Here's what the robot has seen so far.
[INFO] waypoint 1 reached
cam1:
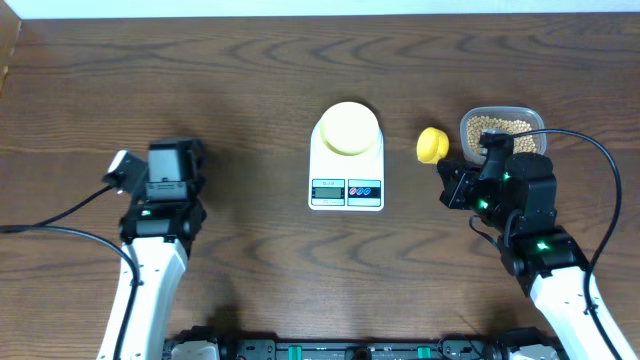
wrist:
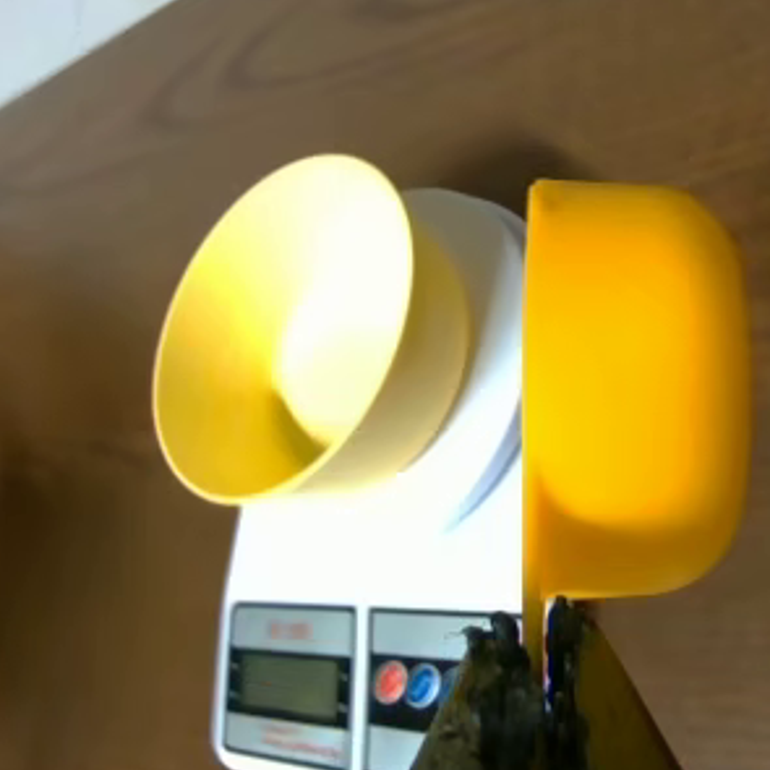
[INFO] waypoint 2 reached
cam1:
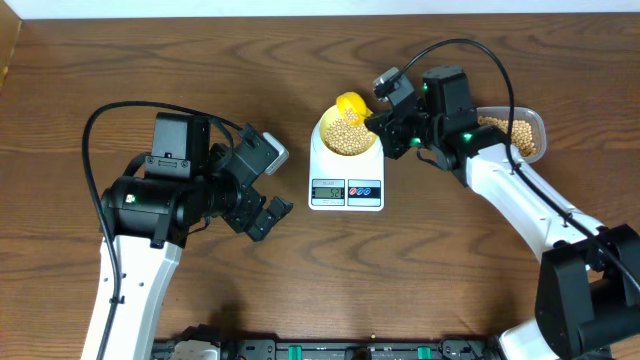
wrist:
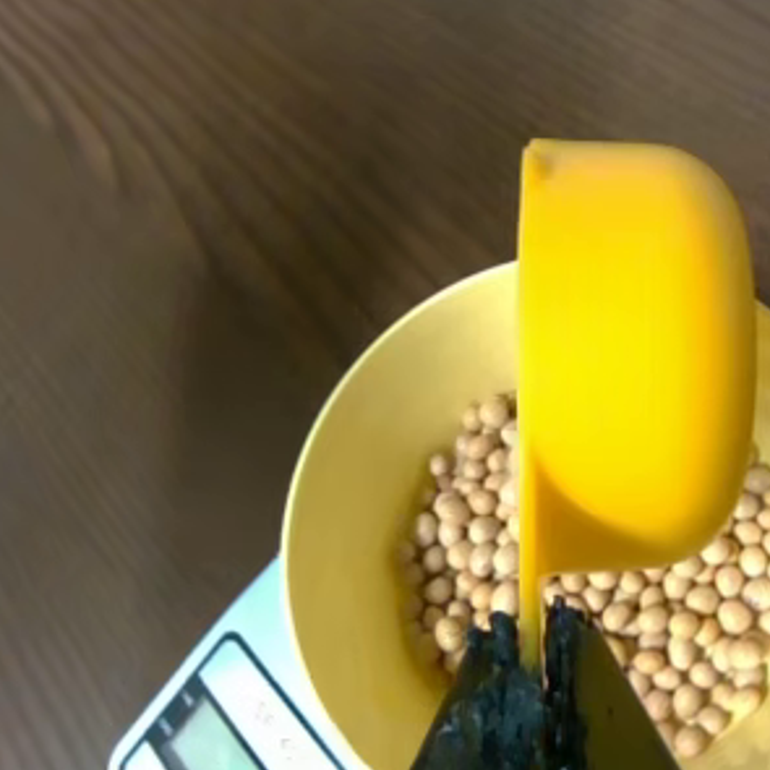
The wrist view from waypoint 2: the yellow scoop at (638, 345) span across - 3.0 cm
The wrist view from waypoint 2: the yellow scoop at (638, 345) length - 5.7 cm
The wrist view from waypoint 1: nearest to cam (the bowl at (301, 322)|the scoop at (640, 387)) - the scoop
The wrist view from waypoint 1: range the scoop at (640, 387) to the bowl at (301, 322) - 24.5 cm
